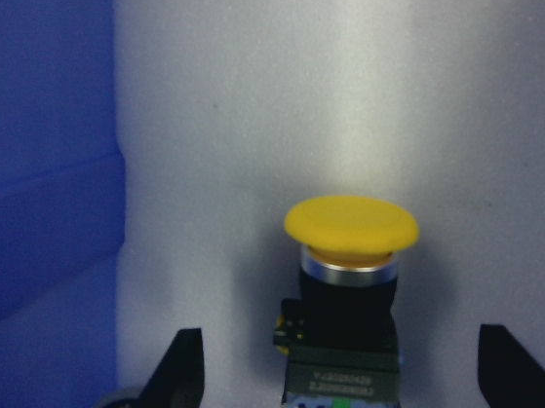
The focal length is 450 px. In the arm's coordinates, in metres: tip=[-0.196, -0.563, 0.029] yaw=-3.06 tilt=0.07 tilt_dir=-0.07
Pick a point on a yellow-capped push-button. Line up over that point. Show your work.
Yellow-capped push-button: at (349, 281)
Spot straight below the gripper: (338, 337)
Gap right in the image ~ 0.004 m
Gap up in the image ~ 0.031 m
Image right, in the arm's axes = (cos(yaw), sin(yaw)) = (cos(-3.06), sin(-3.06)) = (-0.997, -0.082)
Image up, in the arm's axes = (-sin(yaw), cos(yaw)) = (0.082, -0.997)
Move = gap right * image right + gap up * image up = 0.004 * (-0.997, -0.082) + 0.031 * (0.082, -0.997) = (-0.001, -0.031) m
Goal = tip + move = (-0.196, -0.563) + (-0.001, -0.031) = (-0.197, -0.594) m
Distance to move = sqrt((-0.001)**2 + (-0.031)**2) = 0.031 m
Lined up already (within 0.02 m)? 0.031 >= 0.02, so no
